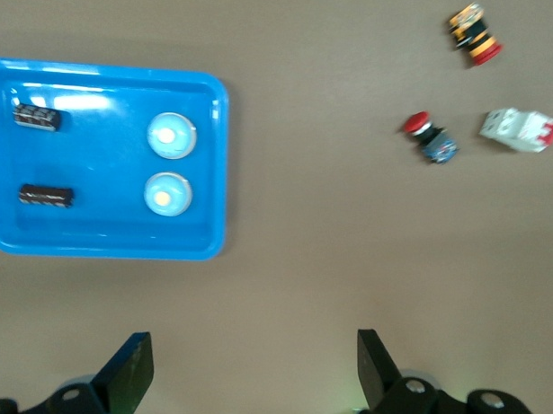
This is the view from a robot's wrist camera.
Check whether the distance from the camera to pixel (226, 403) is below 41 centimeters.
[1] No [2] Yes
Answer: [1] No
